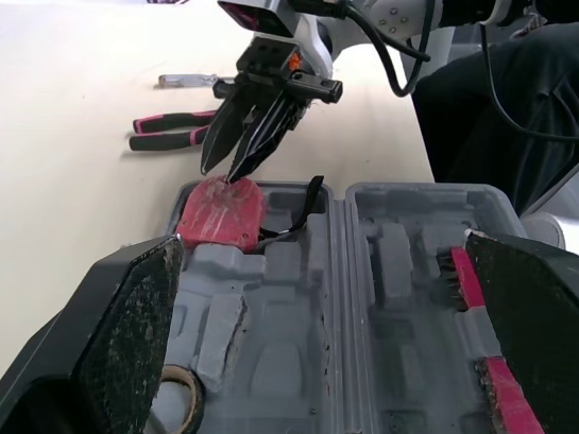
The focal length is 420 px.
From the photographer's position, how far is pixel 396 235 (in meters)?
0.273

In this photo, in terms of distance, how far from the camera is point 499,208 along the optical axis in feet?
0.938

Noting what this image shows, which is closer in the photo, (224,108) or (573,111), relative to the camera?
(224,108)

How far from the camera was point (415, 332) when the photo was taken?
0.230 metres

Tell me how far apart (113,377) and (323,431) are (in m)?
0.161

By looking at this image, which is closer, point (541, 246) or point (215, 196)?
point (541, 246)

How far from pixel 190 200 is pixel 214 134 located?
1.99 inches

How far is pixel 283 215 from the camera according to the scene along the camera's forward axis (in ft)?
0.997

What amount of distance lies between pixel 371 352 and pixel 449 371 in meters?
0.040

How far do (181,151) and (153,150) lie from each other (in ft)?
0.084

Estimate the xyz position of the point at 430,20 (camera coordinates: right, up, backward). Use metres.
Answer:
(0.106, 0.148, -0.310)

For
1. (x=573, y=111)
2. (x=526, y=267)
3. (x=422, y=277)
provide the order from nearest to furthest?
(x=526, y=267) → (x=422, y=277) → (x=573, y=111)

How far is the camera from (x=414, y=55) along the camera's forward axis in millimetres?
313

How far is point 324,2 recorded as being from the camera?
9.95 inches

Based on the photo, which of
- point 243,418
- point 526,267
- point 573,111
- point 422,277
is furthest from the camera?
point 573,111

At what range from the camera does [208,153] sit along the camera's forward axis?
1.000 feet

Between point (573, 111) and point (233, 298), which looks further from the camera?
point (573, 111)

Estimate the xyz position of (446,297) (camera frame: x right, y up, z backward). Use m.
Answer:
(0.092, -0.047, -0.247)

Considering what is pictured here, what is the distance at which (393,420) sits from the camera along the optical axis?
0.203m

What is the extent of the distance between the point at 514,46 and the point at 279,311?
2.315 feet

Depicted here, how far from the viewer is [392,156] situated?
1.174 feet

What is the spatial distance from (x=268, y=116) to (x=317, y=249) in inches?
3.99

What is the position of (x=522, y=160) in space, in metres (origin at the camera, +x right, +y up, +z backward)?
(0.383, 0.093, -0.686)
